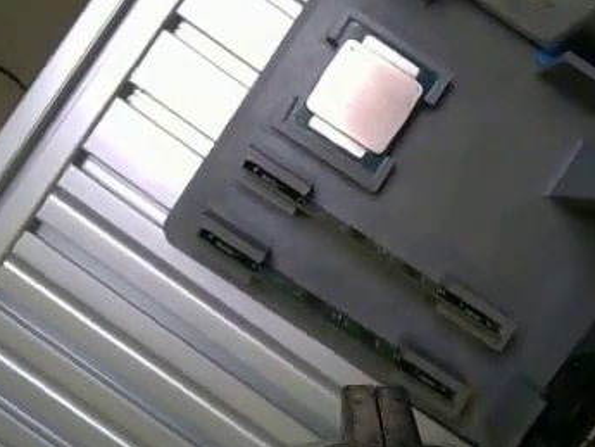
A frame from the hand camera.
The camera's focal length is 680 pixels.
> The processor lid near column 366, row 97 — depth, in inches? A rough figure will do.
About 12 in from the camera.
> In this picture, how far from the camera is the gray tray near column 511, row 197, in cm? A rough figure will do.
The depth is 31 cm.
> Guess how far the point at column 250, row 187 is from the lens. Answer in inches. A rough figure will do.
Depth: 12 in.
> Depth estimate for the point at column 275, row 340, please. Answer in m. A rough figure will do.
It's 0.33 m away.
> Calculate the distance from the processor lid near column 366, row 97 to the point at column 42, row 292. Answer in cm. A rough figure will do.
Straight line: 18 cm.
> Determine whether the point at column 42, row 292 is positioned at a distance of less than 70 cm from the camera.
Yep.
